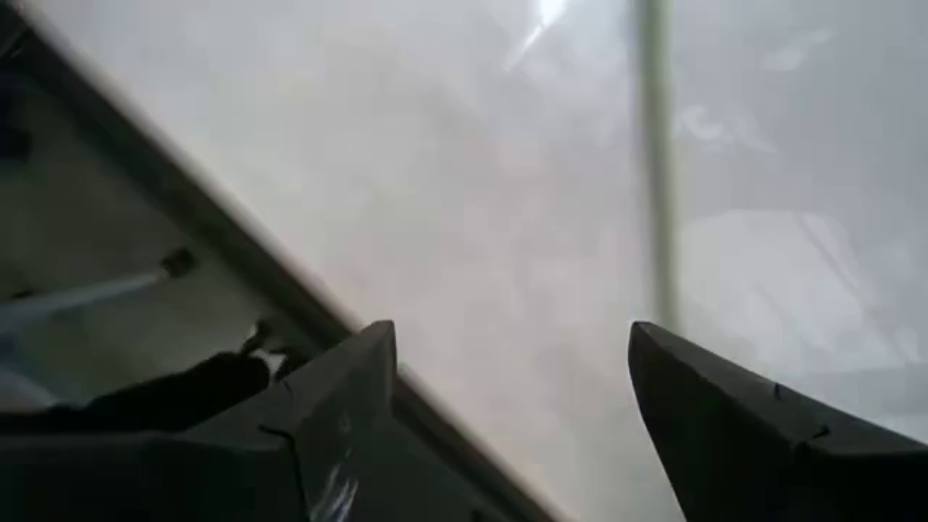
The stem @ (659, 160) lies ahead of the gripper tips, along the gripper axis, by 7 cm.
The planar move that aligns the end effector with the stem @ (659, 160) is 5 cm right and 3 cm up.
